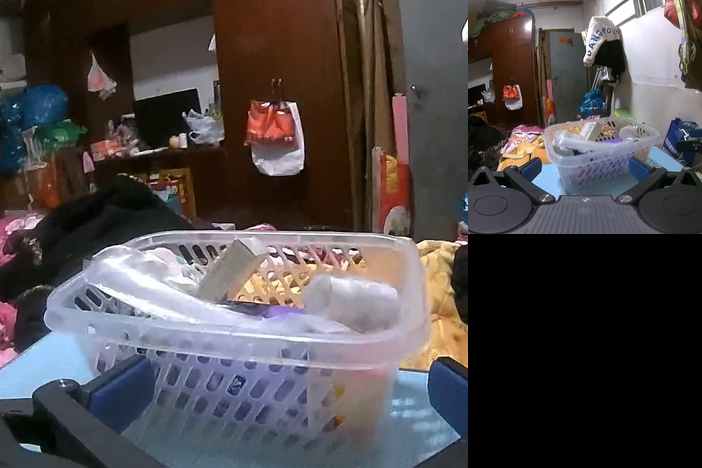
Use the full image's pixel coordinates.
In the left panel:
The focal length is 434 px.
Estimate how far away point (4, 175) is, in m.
2.88
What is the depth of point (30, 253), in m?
1.28
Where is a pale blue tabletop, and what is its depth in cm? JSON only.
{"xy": [419, 427], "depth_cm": 33.3}
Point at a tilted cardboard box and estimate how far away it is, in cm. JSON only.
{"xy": [234, 267], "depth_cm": 36.1}
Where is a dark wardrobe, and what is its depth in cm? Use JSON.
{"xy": [280, 44], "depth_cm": 232.8}
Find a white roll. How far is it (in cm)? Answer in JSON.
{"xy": [353, 302], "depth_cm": 31.1}
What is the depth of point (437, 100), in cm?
245.2
